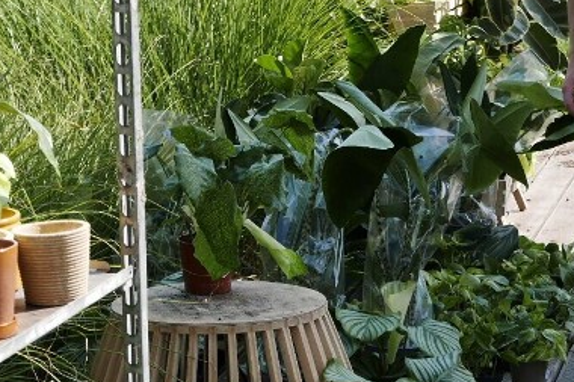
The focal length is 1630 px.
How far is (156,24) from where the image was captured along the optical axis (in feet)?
16.3

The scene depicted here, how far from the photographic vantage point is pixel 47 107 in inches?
172

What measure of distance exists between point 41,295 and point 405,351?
1335mm

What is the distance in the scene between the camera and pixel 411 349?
3739 mm

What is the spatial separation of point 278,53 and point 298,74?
53 centimetres

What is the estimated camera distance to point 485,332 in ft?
14.0

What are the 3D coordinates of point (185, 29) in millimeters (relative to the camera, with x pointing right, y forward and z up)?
(-305, 4943, 484)

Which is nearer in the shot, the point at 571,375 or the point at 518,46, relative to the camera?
the point at 571,375

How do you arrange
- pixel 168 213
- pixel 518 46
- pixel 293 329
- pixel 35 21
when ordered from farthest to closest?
pixel 518 46
pixel 35 21
pixel 168 213
pixel 293 329

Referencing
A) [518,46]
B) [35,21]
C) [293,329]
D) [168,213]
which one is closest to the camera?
[293,329]

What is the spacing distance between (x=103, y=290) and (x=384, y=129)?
50.3 inches

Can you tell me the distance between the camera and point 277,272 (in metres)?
3.91

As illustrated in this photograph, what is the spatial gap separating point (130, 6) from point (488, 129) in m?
1.48

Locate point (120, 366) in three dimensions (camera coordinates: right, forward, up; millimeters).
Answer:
(-333, 3264, -351)

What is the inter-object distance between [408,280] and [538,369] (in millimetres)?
583

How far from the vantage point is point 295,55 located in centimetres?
454

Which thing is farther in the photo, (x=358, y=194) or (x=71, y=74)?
(x=71, y=74)

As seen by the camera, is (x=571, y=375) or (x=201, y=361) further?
(x=571, y=375)

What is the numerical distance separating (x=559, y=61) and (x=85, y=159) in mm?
2932

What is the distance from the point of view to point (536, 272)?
490 centimetres

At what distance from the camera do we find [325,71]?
525 cm

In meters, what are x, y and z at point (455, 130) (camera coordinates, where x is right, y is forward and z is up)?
(0.44, 4.25, 0.16)

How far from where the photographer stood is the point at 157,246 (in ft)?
13.1
